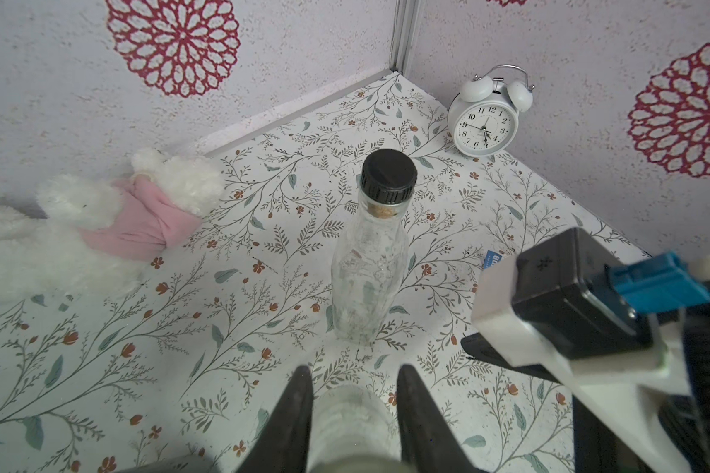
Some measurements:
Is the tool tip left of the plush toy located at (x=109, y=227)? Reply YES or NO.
NO
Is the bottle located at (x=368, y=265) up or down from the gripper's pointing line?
down
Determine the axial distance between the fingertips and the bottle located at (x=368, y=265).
4 inches
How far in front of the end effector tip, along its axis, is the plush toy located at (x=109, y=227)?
8 inches
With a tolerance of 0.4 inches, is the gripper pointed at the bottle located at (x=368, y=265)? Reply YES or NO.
NO
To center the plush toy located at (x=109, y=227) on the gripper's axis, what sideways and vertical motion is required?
10 inches to the left, 2 inches down
